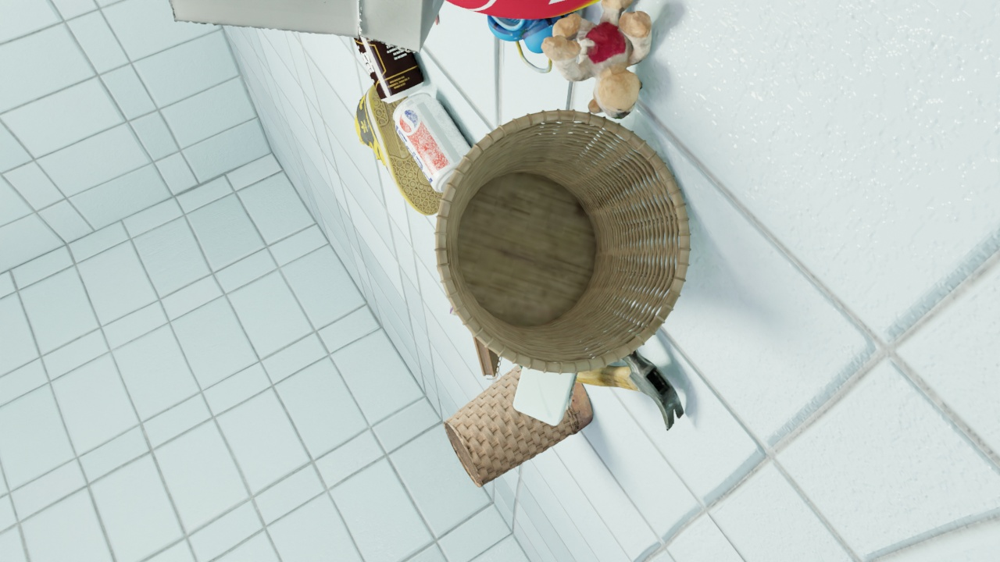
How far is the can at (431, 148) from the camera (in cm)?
105.1
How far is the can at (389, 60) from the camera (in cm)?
106.0
